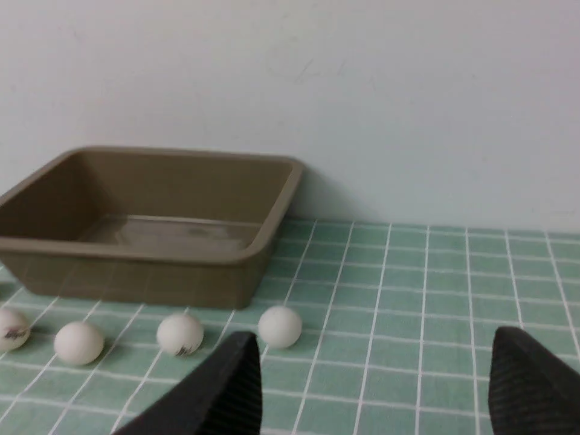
[INFO] the white ball at x=281, y=321 observed depth: 0.50 m
[INFO] the white ball at x=281, y=321 width: 0.04 m
